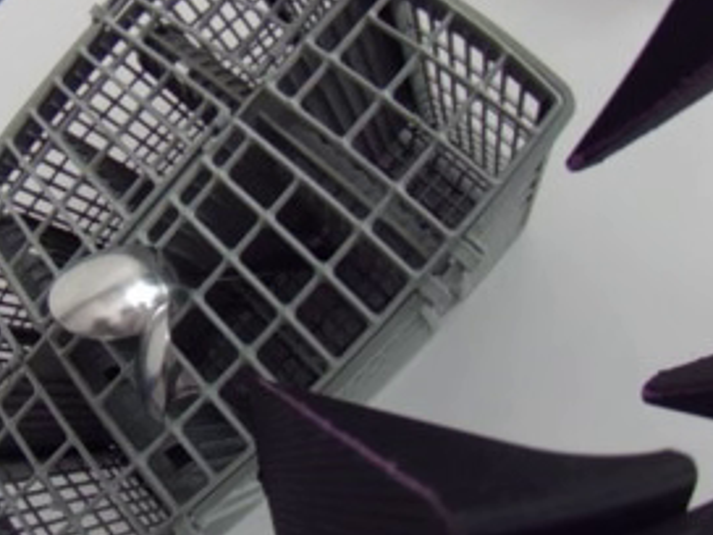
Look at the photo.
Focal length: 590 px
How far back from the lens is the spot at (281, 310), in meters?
0.148 meters.
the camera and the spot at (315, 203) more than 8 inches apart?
No.
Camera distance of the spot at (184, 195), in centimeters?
16.0 centimeters.
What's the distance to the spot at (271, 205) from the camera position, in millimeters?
157 millimeters.
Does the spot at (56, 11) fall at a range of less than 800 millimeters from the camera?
Yes.
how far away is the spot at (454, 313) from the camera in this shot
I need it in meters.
0.260 meters.
